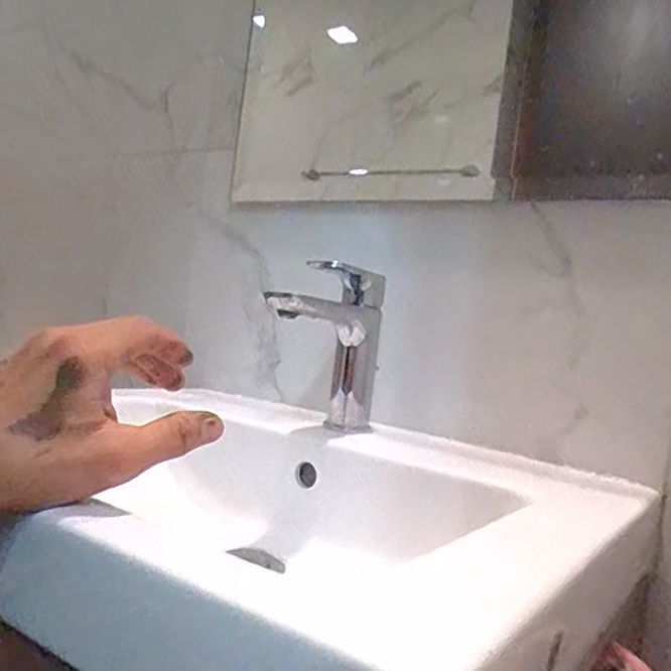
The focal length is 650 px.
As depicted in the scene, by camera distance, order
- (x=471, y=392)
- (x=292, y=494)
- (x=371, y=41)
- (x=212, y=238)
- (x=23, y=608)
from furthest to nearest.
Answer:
1. (x=371, y=41)
2. (x=212, y=238)
3. (x=471, y=392)
4. (x=292, y=494)
5. (x=23, y=608)

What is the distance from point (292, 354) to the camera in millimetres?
777

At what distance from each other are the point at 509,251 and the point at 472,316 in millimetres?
80

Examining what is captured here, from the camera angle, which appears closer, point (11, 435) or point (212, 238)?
point (11, 435)

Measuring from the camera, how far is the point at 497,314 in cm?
70.0

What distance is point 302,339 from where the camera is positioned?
2.520ft

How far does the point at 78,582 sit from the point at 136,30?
1.421ft

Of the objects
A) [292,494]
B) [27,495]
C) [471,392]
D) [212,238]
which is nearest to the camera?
[27,495]

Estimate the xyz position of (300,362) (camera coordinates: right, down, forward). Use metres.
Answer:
(-0.042, 0.032, 0.775)

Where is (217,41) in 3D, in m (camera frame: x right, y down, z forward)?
(-0.131, -0.325, 0.716)

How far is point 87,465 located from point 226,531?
0.334m

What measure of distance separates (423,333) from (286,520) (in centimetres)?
25.4

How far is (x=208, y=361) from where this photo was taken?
84.3 cm

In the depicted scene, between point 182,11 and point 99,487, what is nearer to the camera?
point 99,487

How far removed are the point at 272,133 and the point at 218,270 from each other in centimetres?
26.4

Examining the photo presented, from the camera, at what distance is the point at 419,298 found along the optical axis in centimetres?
70.4

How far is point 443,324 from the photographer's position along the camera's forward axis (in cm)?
71.0

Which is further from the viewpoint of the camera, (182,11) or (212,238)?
(212,238)

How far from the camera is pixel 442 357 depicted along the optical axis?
0.716 metres

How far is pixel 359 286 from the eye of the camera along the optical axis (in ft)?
2.024

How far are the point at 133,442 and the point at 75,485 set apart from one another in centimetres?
3.1

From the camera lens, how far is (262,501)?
597mm

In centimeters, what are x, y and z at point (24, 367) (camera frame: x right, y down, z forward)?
(-14.8, 1.5, 30.7)
